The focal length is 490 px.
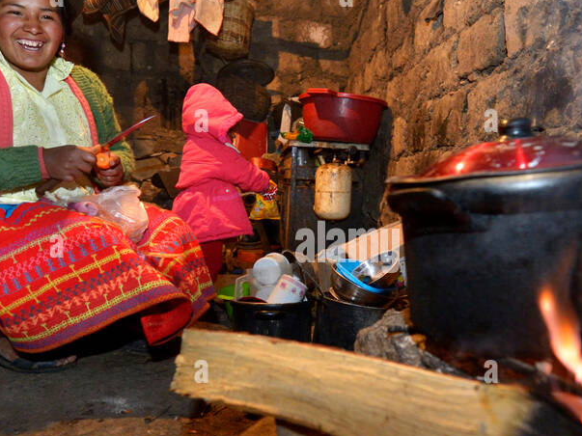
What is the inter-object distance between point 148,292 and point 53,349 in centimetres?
66

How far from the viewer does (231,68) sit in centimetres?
780

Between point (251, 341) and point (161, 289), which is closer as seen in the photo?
point (251, 341)

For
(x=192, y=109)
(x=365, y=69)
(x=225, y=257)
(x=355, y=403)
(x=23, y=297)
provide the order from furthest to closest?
(x=365, y=69)
(x=225, y=257)
(x=192, y=109)
(x=23, y=297)
(x=355, y=403)

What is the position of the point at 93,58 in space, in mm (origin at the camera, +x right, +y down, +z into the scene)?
(-2683, -2124, 7691)

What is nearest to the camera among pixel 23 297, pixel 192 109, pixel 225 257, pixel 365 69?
pixel 23 297

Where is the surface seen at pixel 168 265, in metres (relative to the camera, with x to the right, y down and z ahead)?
(-0.70, 0.31, 3.00)

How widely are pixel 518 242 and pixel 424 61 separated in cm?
322

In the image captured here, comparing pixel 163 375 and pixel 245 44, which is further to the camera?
pixel 245 44

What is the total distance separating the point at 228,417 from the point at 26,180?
1571 mm

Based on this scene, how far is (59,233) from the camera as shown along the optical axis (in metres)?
2.66

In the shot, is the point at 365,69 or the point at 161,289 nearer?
the point at 161,289

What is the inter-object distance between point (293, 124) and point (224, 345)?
491 centimetres

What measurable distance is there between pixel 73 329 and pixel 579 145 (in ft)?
7.74

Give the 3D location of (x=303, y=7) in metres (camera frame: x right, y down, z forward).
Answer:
(0.25, -2.99, 7.81)

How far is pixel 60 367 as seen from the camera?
9.05ft

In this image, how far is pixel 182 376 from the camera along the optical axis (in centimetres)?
132

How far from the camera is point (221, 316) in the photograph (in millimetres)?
3760

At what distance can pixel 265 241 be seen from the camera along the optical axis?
586 centimetres

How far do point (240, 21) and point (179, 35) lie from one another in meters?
0.86

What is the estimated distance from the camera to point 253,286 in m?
3.05

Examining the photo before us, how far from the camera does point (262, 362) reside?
1301 millimetres

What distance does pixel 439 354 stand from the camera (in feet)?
4.89
